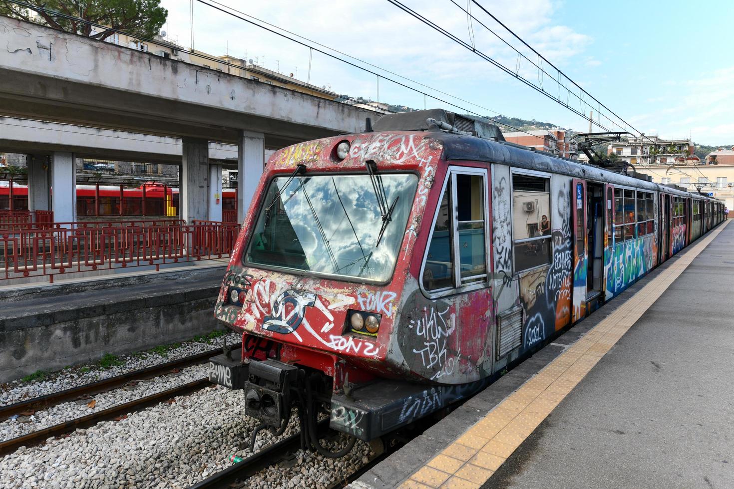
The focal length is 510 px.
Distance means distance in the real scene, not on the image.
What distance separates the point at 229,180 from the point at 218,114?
1467 inches

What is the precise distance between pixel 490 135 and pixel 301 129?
11732 mm

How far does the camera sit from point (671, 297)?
31.6 ft

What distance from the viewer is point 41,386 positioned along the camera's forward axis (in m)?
6.78

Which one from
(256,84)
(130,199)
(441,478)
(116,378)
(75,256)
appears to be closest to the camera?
(441,478)

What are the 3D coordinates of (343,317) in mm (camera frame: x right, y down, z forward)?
(-186, 569, 4016)

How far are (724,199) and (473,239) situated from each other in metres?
89.0

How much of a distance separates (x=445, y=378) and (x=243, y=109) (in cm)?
1110

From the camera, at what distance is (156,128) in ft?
55.7

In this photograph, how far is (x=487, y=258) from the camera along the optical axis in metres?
4.68

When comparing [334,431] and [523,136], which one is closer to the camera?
[334,431]

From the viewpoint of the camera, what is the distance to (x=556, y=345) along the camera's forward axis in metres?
6.17

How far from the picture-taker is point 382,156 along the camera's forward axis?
4.42 meters

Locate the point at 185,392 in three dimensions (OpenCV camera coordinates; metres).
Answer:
(-2.29, 1.88, 6.49)

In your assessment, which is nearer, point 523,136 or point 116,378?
point 116,378

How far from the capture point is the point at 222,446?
5.00m

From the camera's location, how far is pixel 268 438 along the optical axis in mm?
5090

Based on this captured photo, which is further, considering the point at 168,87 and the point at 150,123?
the point at 150,123

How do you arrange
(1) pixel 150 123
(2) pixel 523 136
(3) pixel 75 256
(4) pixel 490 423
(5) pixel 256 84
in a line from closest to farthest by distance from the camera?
(4) pixel 490 423 < (3) pixel 75 256 < (5) pixel 256 84 < (1) pixel 150 123 < (2) pixel 523 136

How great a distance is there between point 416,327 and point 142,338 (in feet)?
19.5

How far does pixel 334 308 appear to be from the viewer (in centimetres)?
407

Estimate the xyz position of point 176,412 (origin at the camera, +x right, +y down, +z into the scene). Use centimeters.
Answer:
(-219, 193, 588)

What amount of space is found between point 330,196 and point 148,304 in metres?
5.01
